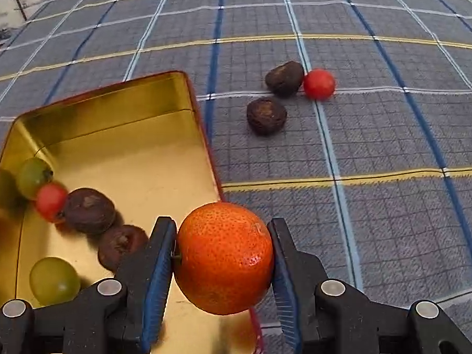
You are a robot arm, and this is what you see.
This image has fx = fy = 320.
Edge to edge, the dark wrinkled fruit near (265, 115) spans 3.4 centimetres.
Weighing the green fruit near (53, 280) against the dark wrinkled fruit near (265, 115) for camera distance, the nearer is the green fruit.
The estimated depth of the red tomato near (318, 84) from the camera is 28.6 centimetres.
